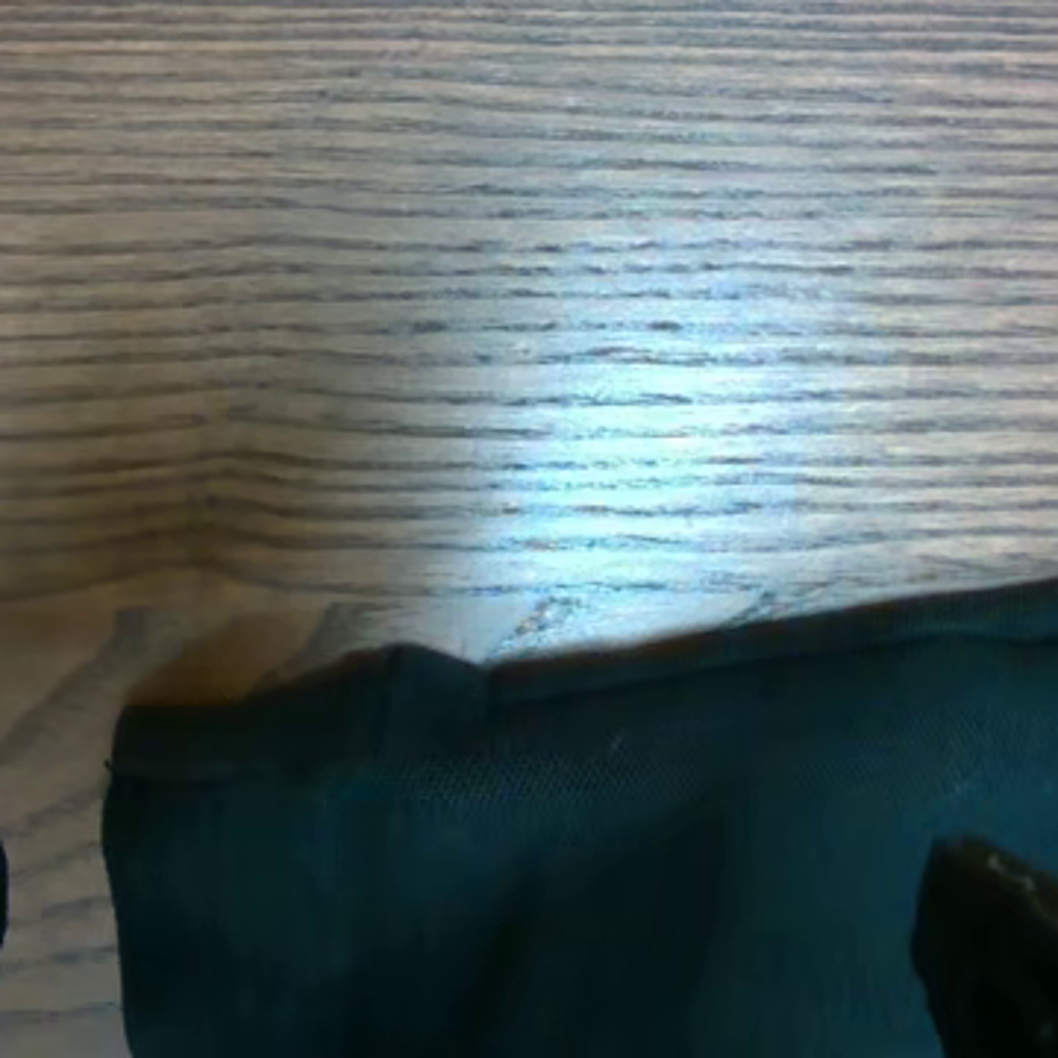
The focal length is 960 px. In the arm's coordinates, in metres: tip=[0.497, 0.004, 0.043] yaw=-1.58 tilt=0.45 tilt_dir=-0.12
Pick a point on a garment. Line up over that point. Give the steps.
Garment: at (559, 856)
Going straight down, the gripper lands at: (443, 758)
Gap right in the picture ≈ 0.017 m
Gap up in the picture ≈ -0.015 m
Picture right, in the arm's axes = (cos(yaw), sin(yaw)) = (cos(-1.58), sin(-1.58)) = (-0.009, -1.000)
Picture up, in the arm's axes = (-sin(yaw), cos(yaw)) = (1.000, -0.009)
Move = gap right · picture right + gap up · picture up = 0.017 · (-0.009, -1.000) + (-0.015) · (1.000, -0.009) = (-0.015, -0.017) m
New position = tip + move = (0.497, 0.004) + (-0.015, -0.017) = (0.482, -0.013) m
Distance to move = √((-0.015)² + (-0.017)²) = 0.023 m
Lined up to begin with (within 0.02 m)? 0.023 ≥ 0.02, so no
